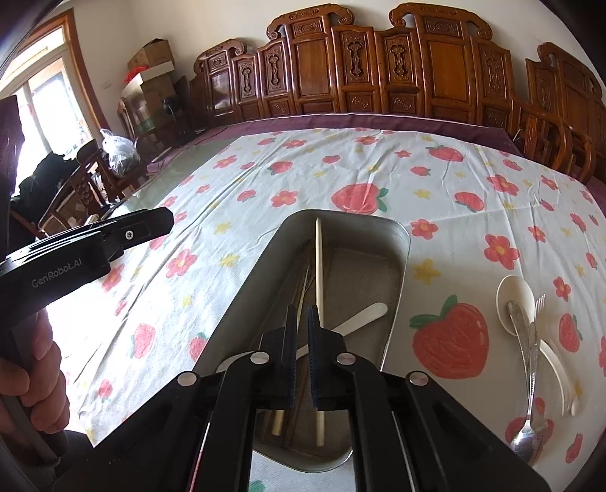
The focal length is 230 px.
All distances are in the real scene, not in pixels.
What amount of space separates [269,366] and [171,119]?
1.913m

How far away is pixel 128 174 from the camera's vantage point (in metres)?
1.285

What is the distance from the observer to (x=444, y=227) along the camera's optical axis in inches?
9.86

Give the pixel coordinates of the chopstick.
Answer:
(318, 265)

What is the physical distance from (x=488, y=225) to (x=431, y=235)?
0.096 metres

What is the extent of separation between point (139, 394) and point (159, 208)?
0.213m

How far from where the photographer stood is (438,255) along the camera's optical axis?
22.5 centimetres

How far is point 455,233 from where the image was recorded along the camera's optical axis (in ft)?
0.787

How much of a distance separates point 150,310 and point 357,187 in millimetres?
347

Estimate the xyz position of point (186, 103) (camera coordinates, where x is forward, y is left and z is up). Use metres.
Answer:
(1.427, 0.934, 1.234)

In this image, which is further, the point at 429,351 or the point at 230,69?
the point at 230,69

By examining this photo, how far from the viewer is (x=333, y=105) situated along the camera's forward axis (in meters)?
1.042

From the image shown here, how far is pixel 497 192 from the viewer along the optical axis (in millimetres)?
271

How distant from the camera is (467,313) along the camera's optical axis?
17.5cm

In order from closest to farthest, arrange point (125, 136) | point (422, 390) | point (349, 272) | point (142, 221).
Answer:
point (422, 390), point (142, 221), point (349, 272), point (125, 136)

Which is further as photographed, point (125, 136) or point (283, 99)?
point (125, 136)

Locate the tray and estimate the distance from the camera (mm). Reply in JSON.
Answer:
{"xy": [402, 242], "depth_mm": 198}

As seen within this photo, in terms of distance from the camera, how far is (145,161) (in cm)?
126.3

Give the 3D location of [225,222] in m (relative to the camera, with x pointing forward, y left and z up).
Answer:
(0.349, 0.118, 0.051)
